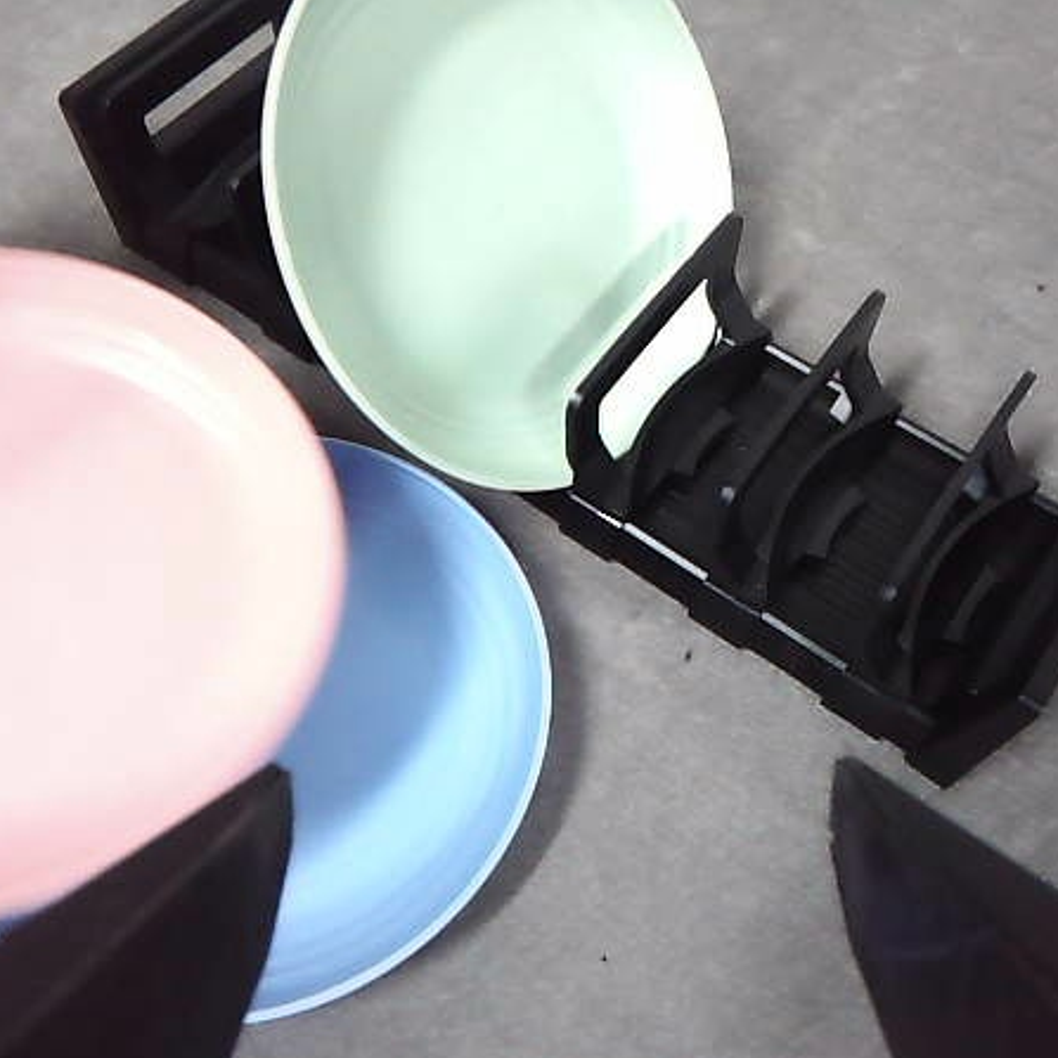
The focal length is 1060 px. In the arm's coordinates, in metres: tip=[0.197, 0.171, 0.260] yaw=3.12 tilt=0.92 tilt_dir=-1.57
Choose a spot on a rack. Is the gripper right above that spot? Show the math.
Rack: at (850, 547)
Where the gripper would land: (578, 1047)
Error right in the picture ≈ 0.101 m
Error up in the picture ≈ 0.170 m
Picture right, in the arm's axes = (cos(yaw), sin(yaw)) = (cos(3.12), sin(3.12)) = (-1.000, 0.022)
Picture up, in the arm's axes = (-sin(yaw), cos(yaw)) = (-0.022, -1.000)
Move = error right · picture right + error up · picture up = 0.101 · (-1.000, 0.022) + 0.170 · (-0.022, -1.000) = (-0.105, -0.168) m
Target = tip + move = (0.197, 0.171) + (-0.105, -0.168) = (0.092, 0.003) m
Length of the move = √((-0.105)² + (-0.168)²) = 0.198 m
Lined up (within 0.02 m)? 0.198 ≥ 0.02, so no
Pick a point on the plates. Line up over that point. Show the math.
Plates: at (24, 571)
Where the gripper would land: (578, 1047)
Error right in the picture ≈ -0.168 m
Error up in the picture ≈ 0.121 m
Picture right, in the arm's axes = (cos(yaw), sin(yaw)) = (cos(3.12), sin(3.12)) = (-1.000, 0.022)
Picture up, in the arm's axes = (-sin(yaw), cos(yaw)) = (-0.022, -1.000)
Move = error right · picture right + error up · picture up = -0.168 · (-1.000, 0.022) + 0.121 · (-0.022, -1.000) = (0.165, -0.125) m
Target = tip + move = (0.197, 0.171) + (0.165, -0.125) = (0.362, 0.046) m
Length of the move = √(0.165² + (-0.125)²) = 0.207 m
Lined up to begin with (within 0.02 m)? 0.207 ≥ 0.02, so no
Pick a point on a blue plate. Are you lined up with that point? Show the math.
Blue plate: at (427, 734)
Where the gripper would land: (578, 1047)
Error right in the picture ≈ -0.052 m
Error up in the picture ≈ 0.095 m
Picture right, in the arm's axes = (cos(yaw), sin(yaw)) = (cos(3.12), sin(3.12)) = (-1.000, 0.022)
Picture up, in the arm's axes = (-sin(yaw), cos(yaw)) = (-0.022, -1.000)
Move = error right · picture right + error up · picture up = -0.052 · (-1.000, 0.022) + 0.095 · (-0.022, -1.000) = (0.050, -0.096) m
Target = tip + move = (0.197, 0.171) + (0.050, -0.096) = (0.247, 0.075) m
Length of the move = √(0.050² + (-0.096)²) = 0.108 m
Lined up (within 0.02 m)? 0.108 ≥ 0.02, so no
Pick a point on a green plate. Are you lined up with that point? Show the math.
Green plate: at (498, 202)
Where the gripper would land: (578, 1047)
Error right in the picture ≈ -0.029 m
Error up in the picture ≈ 0.265 m
Picture right, in the arm's axes = (cos(yaw), sin(yaw)) = (cos(3.12), sin(3.12)) = (-1.000, 0.022)
Picture up, in the arm's axes = (-sin(yaw), cos(yaw)) = (-0.022, -1.000)
Move = error right · picture right + error up · picture up = -0.029 · (-1.000, 0.022) + 0.265 · (-0.022, -1.000) = (0.023, -0.266) m
Target = tip + move = (0.197, 0.171) + (0.023, -0.266) = (0.220, -0.095) m
Length of the move = √(0.023² + (-0.266)²) = 0.267 m
Lined up (within 0.02 m)? 0.267 ≥ 0.02, so no
